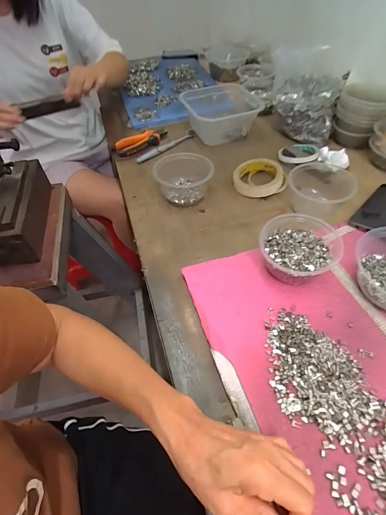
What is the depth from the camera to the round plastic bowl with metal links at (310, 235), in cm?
45.0
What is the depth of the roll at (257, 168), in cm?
60.9
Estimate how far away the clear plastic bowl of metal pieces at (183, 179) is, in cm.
58.7
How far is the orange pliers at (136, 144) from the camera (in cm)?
72.2
